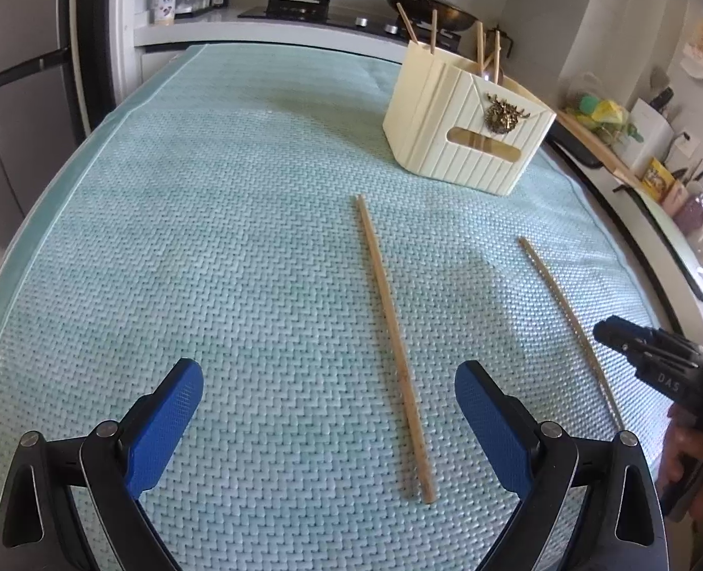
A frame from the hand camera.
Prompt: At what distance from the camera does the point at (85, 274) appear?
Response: 6.3 inches

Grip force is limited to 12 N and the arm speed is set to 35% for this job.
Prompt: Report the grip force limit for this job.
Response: The grip force limit is 12 N.

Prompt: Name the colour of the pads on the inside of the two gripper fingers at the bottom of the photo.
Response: Blue

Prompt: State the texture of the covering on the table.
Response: Woven, basket-like texture

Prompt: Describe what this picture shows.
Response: A gripper with two padded fingers reaches over a covered table in a kitchen, where two thin wooden sticks lie near a cream container holding more sticks, and a hand holds a black tool at the right.

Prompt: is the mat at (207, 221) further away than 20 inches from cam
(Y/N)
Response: N

